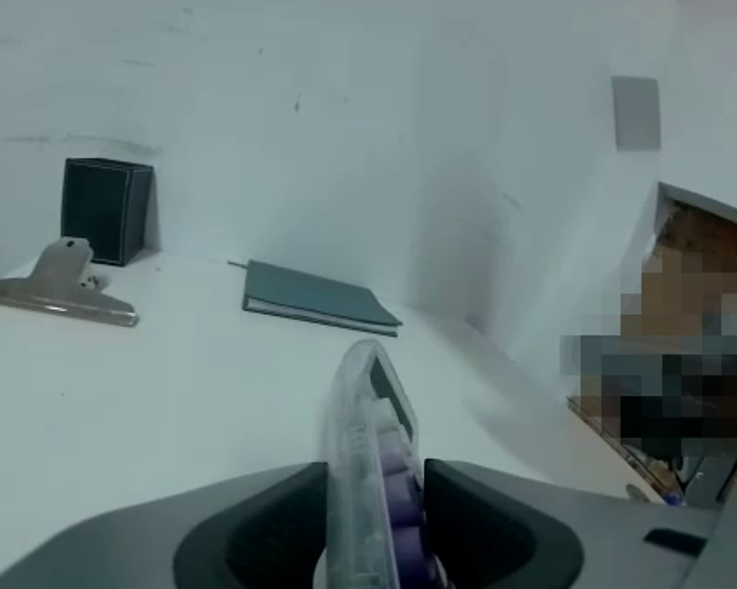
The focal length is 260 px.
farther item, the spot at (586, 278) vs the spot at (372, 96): The spot at (586, 278)
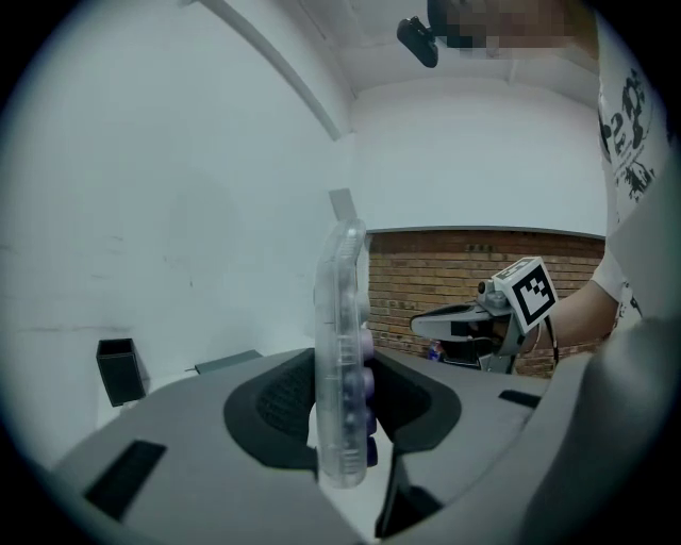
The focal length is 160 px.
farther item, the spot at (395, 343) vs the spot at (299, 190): The spot at (395, 343)
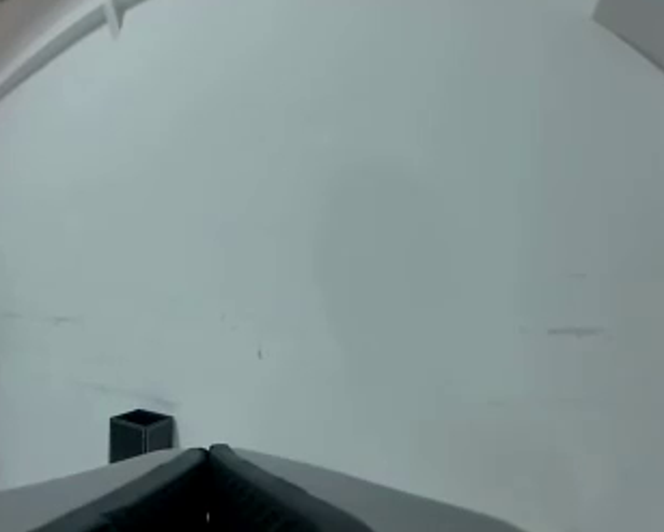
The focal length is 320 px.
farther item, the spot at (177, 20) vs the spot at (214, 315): The spot at (177, 20)
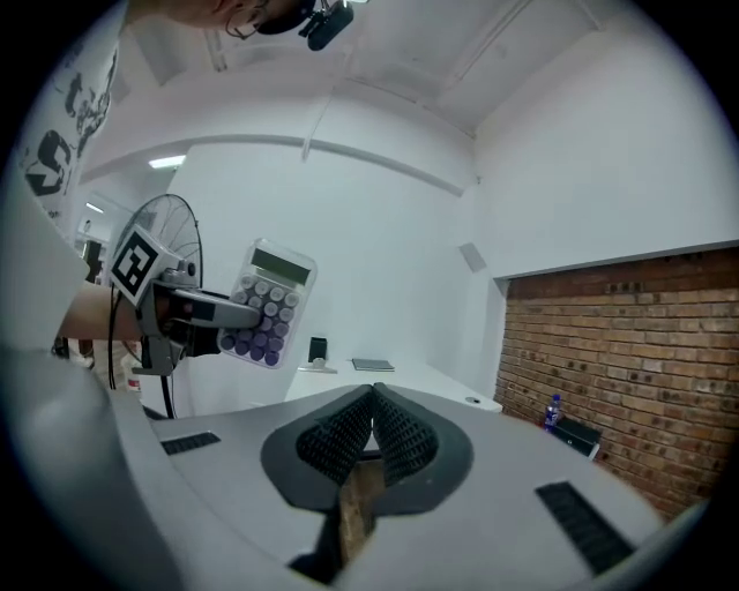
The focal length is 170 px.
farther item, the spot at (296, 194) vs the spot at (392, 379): The spot at (296, 194)
